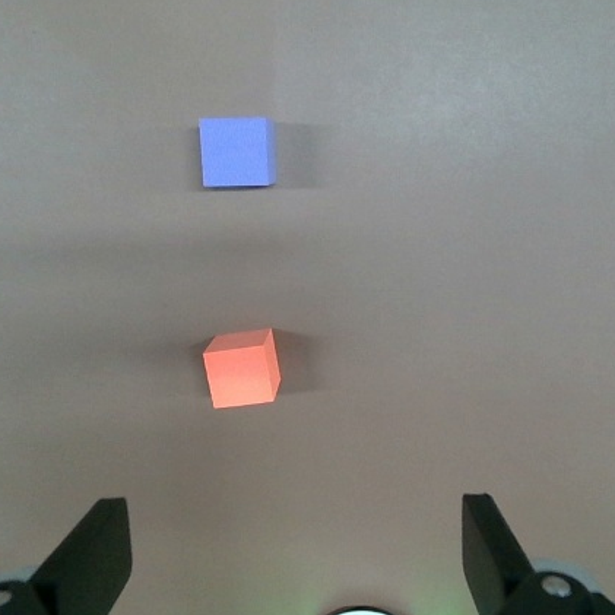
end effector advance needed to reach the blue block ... 36.4 cm
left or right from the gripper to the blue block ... left
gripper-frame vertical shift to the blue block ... up: 15.5 cm
